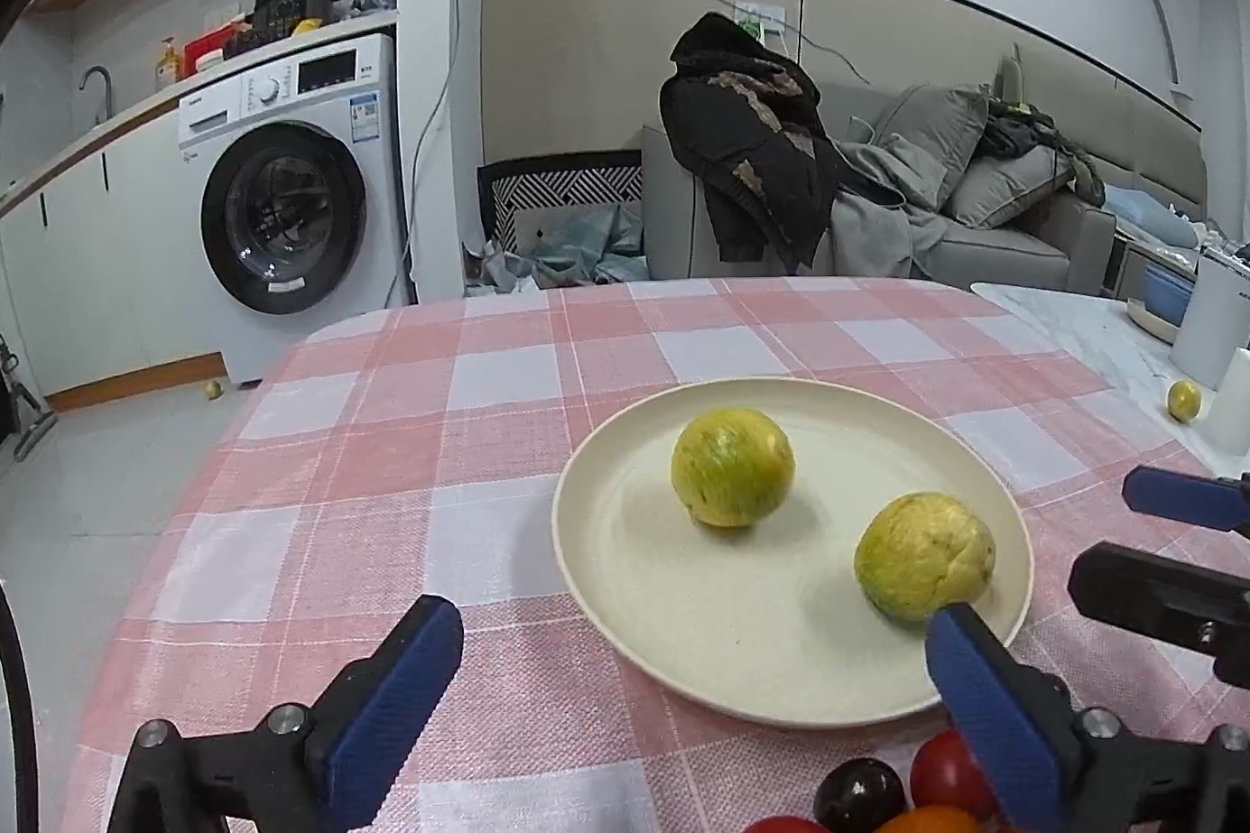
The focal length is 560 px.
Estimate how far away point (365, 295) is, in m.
1.135
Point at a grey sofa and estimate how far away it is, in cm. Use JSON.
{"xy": [996, 257], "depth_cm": 124.4}
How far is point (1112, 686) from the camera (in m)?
0.161
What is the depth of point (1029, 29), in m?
1.535
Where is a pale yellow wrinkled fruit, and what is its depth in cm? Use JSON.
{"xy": [924, 557], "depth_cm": 17.6}
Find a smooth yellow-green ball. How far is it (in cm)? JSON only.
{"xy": [732, 467], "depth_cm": 20.8}
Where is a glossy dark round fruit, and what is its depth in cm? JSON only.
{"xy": [860, 795], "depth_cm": 12.2}
